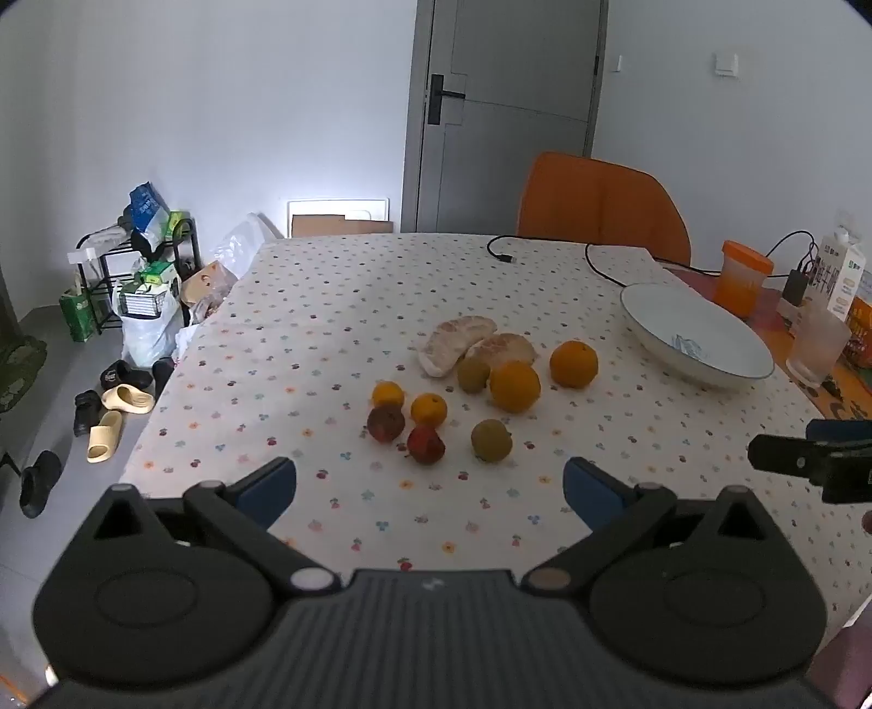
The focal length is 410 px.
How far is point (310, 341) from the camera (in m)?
0.365
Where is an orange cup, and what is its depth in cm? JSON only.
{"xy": [746, 269], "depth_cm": 50.5}
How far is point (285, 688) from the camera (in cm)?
3.5
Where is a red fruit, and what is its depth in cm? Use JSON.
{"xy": [425, 444], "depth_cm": 25.0}
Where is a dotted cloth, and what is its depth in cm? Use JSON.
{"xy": [328, 316], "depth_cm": 40.6}
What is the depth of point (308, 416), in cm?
28.5
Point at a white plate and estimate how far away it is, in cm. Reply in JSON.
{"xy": [685, 331], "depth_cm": 44.2}
